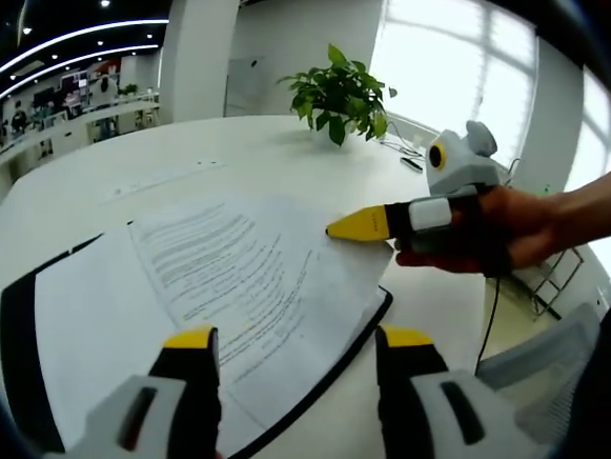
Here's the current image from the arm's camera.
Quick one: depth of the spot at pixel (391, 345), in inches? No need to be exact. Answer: 3 in, roughly.
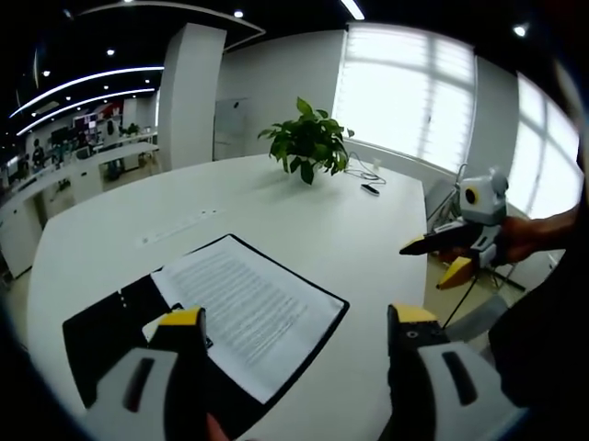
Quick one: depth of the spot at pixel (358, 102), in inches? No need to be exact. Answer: 78 in, roughly.
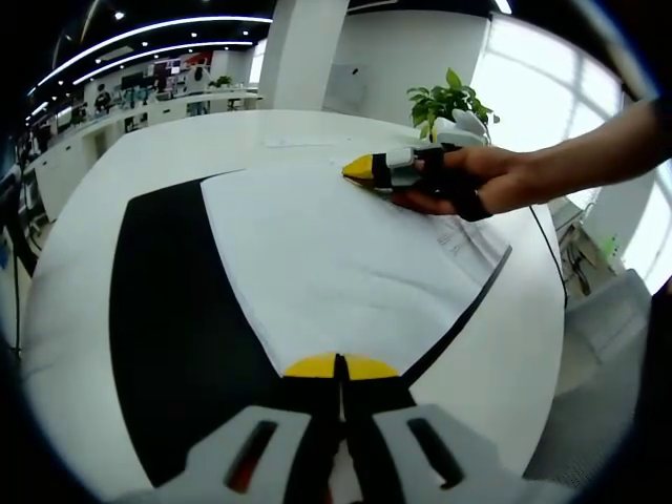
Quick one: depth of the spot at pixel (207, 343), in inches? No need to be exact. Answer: 4 in, roughly.
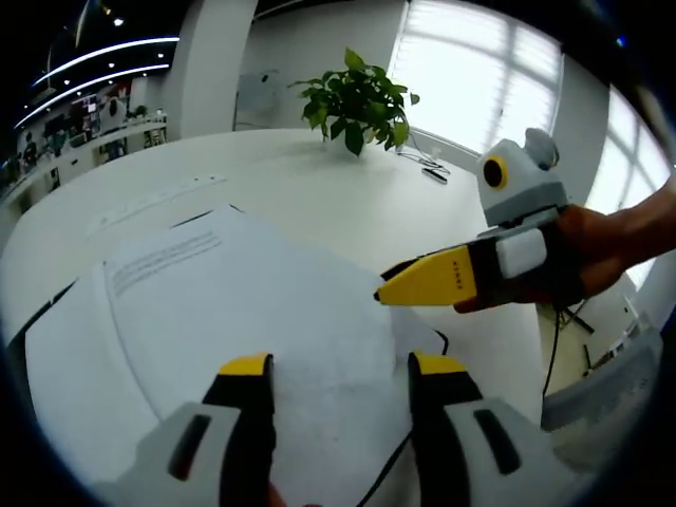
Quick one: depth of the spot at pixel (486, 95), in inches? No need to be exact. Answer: 53 in, roughly.
